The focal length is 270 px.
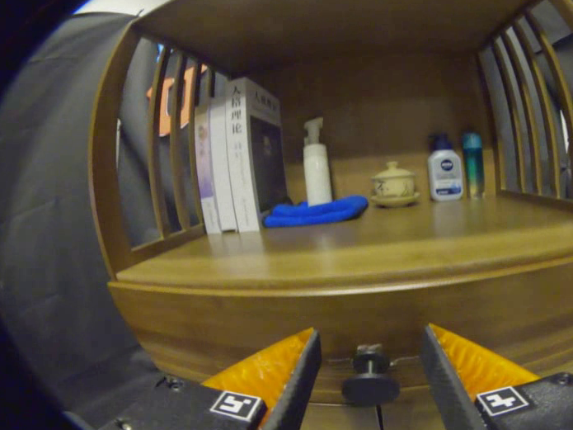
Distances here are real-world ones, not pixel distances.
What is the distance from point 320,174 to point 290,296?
33.5cm

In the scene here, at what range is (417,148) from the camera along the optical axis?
44.8 cm

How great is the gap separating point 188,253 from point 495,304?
0.316 m

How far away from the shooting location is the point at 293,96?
0.509m

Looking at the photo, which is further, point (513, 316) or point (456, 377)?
point (513, 316)

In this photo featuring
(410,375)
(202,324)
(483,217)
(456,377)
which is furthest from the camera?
(483,217)

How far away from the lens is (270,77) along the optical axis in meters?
0.516

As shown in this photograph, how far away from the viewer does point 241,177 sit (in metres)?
0.400

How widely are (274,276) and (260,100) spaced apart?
1.225 feet

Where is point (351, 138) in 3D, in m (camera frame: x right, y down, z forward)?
(0.118, -0.172, 0.486)

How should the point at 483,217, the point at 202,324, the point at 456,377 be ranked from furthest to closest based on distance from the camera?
1. the point at 483,217
2. the point at 202,324
3. the point at 456,377

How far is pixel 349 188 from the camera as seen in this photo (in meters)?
0.501

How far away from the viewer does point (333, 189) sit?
51.1cm

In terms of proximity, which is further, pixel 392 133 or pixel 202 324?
pixel 392 133

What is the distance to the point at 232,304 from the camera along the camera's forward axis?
0.182 m

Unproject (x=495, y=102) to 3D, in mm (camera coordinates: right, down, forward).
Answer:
(370, -261, 342)

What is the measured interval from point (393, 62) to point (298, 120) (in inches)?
9.73

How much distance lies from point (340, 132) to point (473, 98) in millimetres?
292

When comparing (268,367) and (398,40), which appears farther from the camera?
(398,40)

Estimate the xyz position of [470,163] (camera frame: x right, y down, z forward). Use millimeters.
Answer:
(334, -117, 401)

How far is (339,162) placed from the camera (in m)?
0.500

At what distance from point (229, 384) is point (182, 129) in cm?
44.8

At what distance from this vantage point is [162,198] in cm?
35.3
